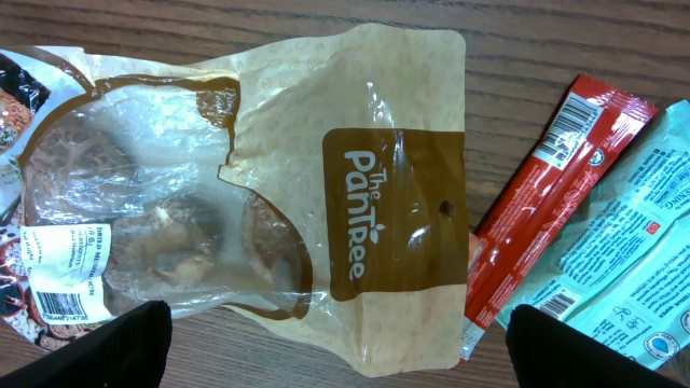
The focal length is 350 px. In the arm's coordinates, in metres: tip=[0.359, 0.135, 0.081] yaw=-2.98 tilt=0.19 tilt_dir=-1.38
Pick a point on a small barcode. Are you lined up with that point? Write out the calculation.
Small barcode: pixel (60, 305)
Spot straight below the gripper: (343, 249)
Error right in the picture ~ -0.126 m
Error up in the picture ~ -0.030 m
Picture right, in the arm's axes = (cos(yaw), sin(yaw)) = (cos(-2.98), sin(-2.98)) = (-0.987, -0.161)
Picture up, in the arm's axes = (-sin(yaw), cos(yaw)) = (0.161, -0.987)
Move = error right * picture right + error up * picture up = -0.126 * (-0.987, -0.161) + (-0.030) * (0.161, -0.987) = (0.120, 0.050) m
New position = tip + move = (0.359, 0.135) + (0.120, 0.050) = (0.479, 0.185) m
Length of the move = sqrt(0.120**2 + 0.050**2) = 0.130 m
Lined up (within 0.02 m)? 0.130 >= 0.02, so no
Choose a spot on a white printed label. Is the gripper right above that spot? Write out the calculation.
White printed label: pixel (66, 249)
Spot straight below the gripper: (343, 249)
Error right in the picture ~ -0.122 m
Error up in the picture ~ -0.004 m
Picture right, in the arm's axes = (cos(yaw), sin(yaw)) = (cos(-2.98), sin(-2.98)) = (-0.987, -0.161)
Picture up, in the arm's axes = (-sin(yaw), cos(yaw)) = (0.161, -0.987)
Move = error right * picture right + error up * picture up = -0.122 * (-0.987, -0.161) + (-0.004) * (0.161, -0.987) = (0.120, 0.024) m
New position = tip + move = (0.359, 0.135) + (0.120, 0.024) = (0.479, 0.159) m
Length of the move = sqrt(0.120**2 + 0.024**2) = 0.122 m
Lined up (within 0.02 m)? 0.122 >= 0.02, so no
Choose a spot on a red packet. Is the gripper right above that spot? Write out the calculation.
Red packet: pixel (602, 116)
Spot straight below the gripper: (343, 249)
Error right in the picture ~ 0.114 m
Error up in the picture ~ 0.052 m
Picture right, in the arm's axes = (cos(yaw), sin(yaw)) = (cos(-2.98), sin(-2.98)) = (-0.987, -0.161)
Picture up, in the arm's axes = (-sin(yaw), cos(yaw)) = (0.161, -0.987)
Move = error right * picture right + error up * picture up = 0.114 * (-0.987, -0.161) + 0.052 * (0.161, -0.987) = (-0.104, -0.070) m
New position = tip + move = (0.359, 0.135) + (-0.104, -0.070) = (0.255, 0.065) m
Length of the move = sqrt((-0.104)**2 + (-0.070)**2) = 0.125 m
Lined up (within 0.02 m)? 0.125 >= 0.02, so no
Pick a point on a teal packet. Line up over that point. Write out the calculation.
Teal packet: pixel (607, 281)
Spot straight below the gripper: (343, 249)
Error right in the picture ~ 0.122 m
Error up in the picture ~ -0.022 m
Picture right, in the arm's axes = (cos(yaw), sin(yaw)) = (cos(-2.98), sin(-2.98)) = (-0.987, -0.161)
Picture up, in the arm's axes = (-sin(yaw), cos(yaw)) = (0.161, -0.987)
Move = error right * picture right + error up * picture up = 0.122 * (-0.987, -0.161) + (-0.022) * (0.161, -0.987) = (-0.124, 0.002) m
New position = tip + move = (0.359, 0.135) + (-0.124, 0.002) = (0.235, 0.137) m
Length of the move = sqrt((-0.124)**2 + 0.002**2) = 0.124 m
Lined up before the move (within 0.02 m)? 0.124 >= 0.02, so no
